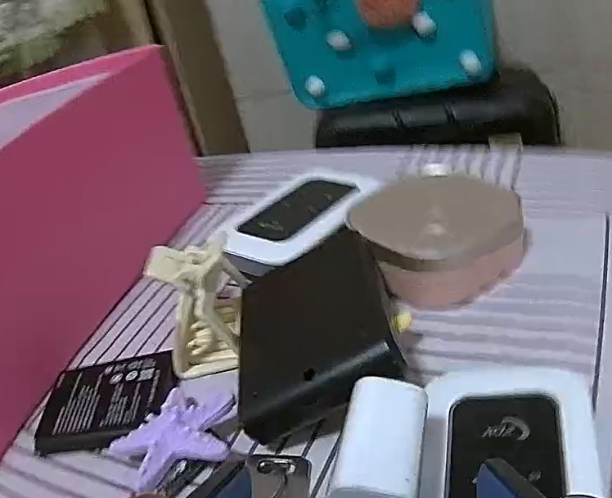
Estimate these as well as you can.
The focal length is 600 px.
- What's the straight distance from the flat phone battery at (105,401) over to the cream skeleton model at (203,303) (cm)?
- The real-world distance between the flat phone battery at (105,401) and the cream skeleton model at (203,303) is approximately 6.3 centimetres.
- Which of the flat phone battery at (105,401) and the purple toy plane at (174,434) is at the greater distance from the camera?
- Measured from the camera, the farther of the flat phone battery at (105,401) and the purple toy plane at (174,434) is the flat phone battery.
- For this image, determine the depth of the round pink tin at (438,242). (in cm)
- The round pink tin at (438,242) lies at roughly 26.0 centimetres from the camera.
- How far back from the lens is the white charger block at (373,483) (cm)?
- The depth of the white charger block at (373,483) is 14.9 centimetres.
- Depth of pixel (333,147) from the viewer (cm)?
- Pixel (333,147) sits 90.7 centimetres from the camera.
